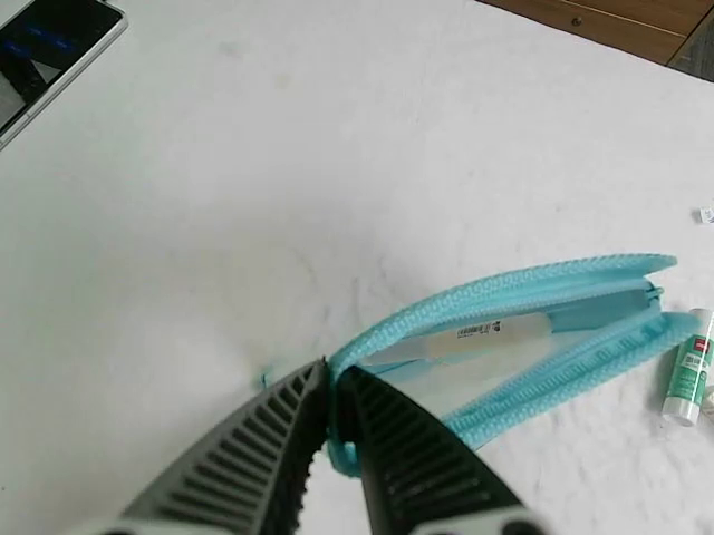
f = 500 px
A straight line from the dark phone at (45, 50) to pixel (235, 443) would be 477 millimeters long.
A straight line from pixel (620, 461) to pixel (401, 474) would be 280 millimeters long.
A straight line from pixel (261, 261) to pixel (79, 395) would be 146 millimeters long.
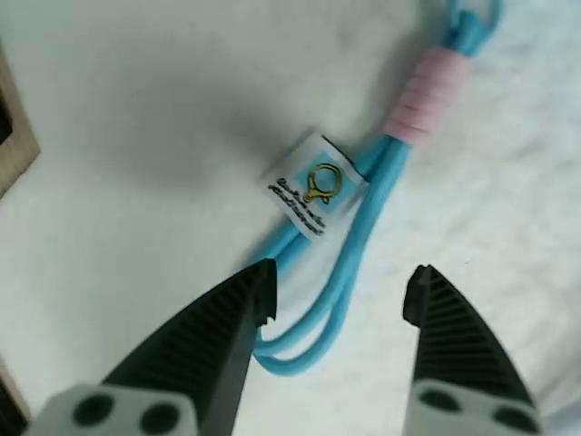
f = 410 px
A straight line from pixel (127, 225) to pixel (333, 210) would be 78 millimeters long.
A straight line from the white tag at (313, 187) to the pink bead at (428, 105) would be 47 millimeters long.
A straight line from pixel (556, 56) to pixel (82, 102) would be 162 millimeters long.
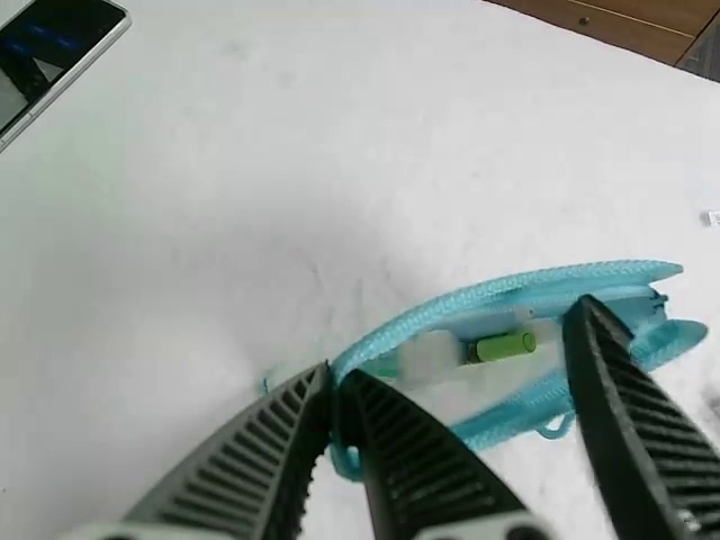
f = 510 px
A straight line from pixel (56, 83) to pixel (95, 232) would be 149 millimeters long.
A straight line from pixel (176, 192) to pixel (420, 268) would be 192 millimeters long.
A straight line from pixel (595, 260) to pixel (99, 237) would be 357 millimeters long.
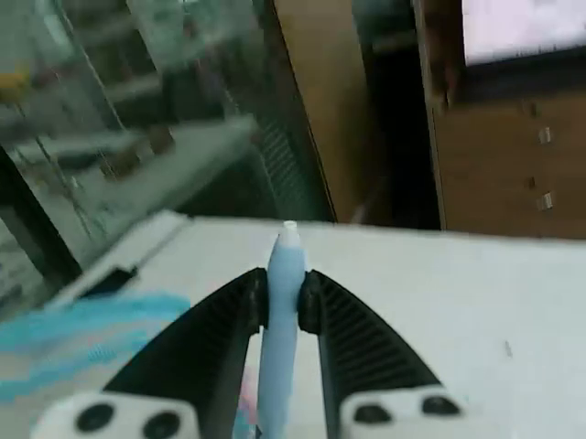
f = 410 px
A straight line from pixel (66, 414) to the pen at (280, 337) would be 74 millimeters long.
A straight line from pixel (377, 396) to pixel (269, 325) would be 61 millimeters long.
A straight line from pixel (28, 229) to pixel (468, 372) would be 691 millimeters long.
